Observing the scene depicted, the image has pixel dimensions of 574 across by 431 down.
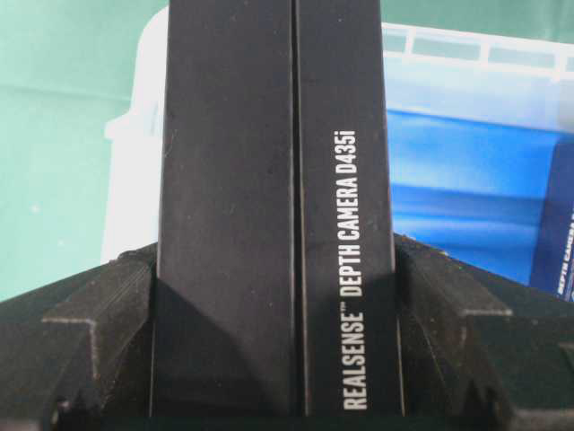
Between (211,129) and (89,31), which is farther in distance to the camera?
(89,31)

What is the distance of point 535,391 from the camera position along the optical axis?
72 millimetres

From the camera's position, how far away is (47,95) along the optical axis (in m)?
0.430

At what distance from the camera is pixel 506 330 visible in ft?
0.285

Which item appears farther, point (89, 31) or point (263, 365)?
point (89, 31)

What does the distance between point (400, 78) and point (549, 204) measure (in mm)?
125

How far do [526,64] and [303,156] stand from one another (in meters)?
0.197

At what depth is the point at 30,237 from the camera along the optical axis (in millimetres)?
434

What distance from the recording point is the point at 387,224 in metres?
0.127

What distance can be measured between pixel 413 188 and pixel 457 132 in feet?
0.143

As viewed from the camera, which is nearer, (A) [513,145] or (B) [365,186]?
(B) [365,186]

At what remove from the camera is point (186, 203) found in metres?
0.127

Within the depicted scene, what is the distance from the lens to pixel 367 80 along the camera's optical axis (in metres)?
0.134

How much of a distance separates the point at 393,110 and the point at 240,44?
0.815 feet

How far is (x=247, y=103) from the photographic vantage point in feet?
0.431

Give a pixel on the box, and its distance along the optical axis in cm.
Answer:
[232, 136], 13.0 cm

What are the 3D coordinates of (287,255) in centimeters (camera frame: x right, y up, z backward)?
(0.1, -0.7, -12.4)

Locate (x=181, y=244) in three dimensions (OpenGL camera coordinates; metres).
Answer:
(-0.022, -0.005, -0.125)
